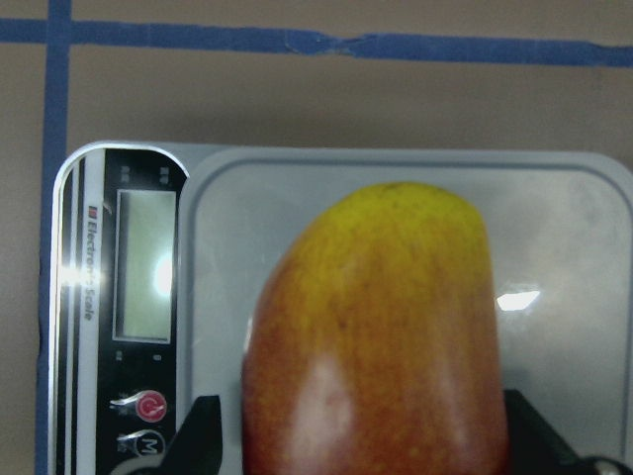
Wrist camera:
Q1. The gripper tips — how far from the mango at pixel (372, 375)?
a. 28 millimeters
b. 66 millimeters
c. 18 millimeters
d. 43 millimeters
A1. b

